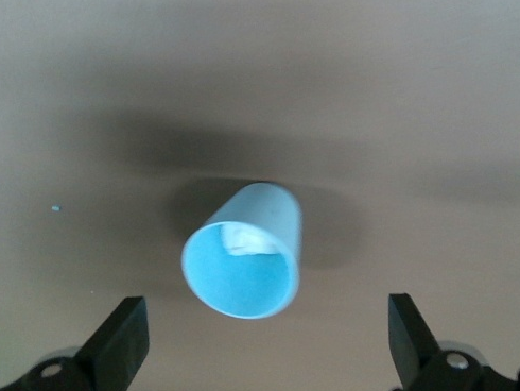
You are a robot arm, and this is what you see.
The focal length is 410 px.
### What distance is the blue cup from the robot's fingertips?
Options: 31.0 cm | 15.8 cm | 4.1 cm | 8.0 cm
15.8 cm

